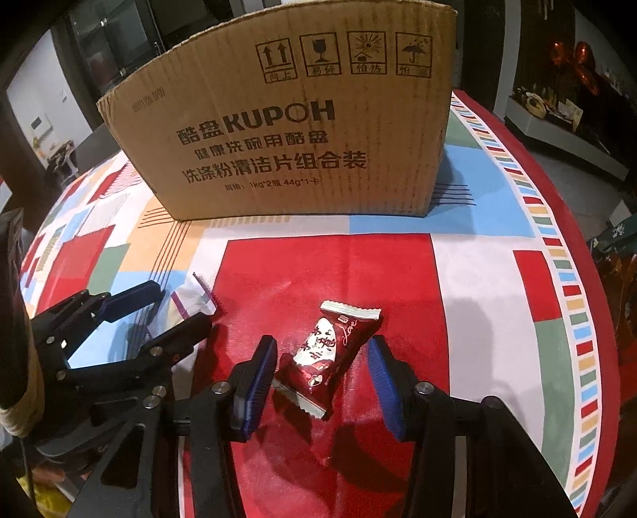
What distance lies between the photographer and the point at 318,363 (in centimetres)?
11.6

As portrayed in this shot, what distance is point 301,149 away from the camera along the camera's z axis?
0.436 feet

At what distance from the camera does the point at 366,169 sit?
0.141 meters

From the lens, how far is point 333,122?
11.5 centimetres

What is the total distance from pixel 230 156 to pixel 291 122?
0.163 ft

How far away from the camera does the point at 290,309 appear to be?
15.3cm

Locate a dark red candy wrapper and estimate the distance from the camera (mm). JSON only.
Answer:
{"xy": [333, 353], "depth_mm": 117}

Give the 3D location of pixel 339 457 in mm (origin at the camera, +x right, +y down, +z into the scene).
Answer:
(9, 97, 104)

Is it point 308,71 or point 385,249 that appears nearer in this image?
point 308,71

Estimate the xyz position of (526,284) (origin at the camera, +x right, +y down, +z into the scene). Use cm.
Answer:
(15.0, 0.7, 13.4)

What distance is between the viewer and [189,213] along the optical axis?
199 mm

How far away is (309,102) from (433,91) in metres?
0.064

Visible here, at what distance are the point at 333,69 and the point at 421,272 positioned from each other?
0.131 meters

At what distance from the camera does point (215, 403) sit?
0.068 metres

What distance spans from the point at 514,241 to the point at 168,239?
311mm

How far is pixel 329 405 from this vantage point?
4.55 inches

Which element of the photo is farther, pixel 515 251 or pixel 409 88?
pixel 515 251

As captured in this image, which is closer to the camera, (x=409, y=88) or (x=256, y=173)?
(x=409, y=88)
